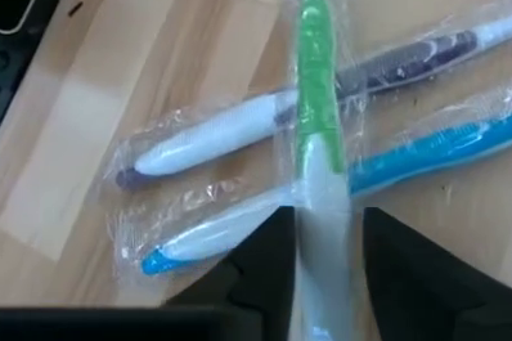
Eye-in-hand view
Operator: To tow the handle seen at x=462, y=143 further from the centre of the photo, which side of it should the rope be tied to, left or right?
Robot: Right
Operator: If a cursor that belongs on the green toothbrush seen at x=324, y=202 sat on the handle seen at x=462, y=143 instead, which way would it be off, right or left?
Robot: Right
